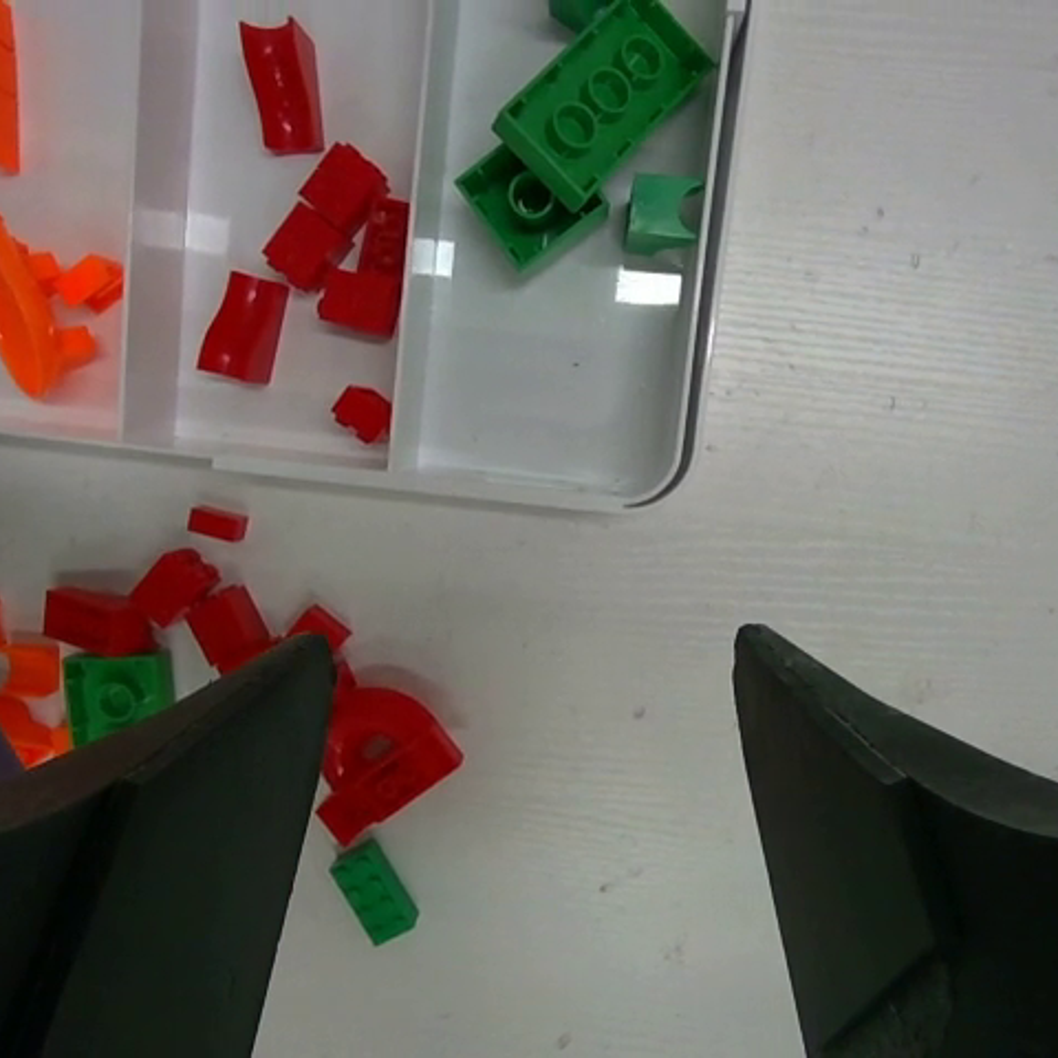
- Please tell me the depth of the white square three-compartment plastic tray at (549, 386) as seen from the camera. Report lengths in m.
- Approximately 0.275 m.
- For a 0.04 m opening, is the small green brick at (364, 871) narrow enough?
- Yes
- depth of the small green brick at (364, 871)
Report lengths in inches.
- 11.5 in from the camera.
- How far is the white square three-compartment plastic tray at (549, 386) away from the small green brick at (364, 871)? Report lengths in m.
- That's roughly 0.172 m.
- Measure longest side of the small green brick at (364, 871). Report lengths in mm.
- It's 33 mm long.
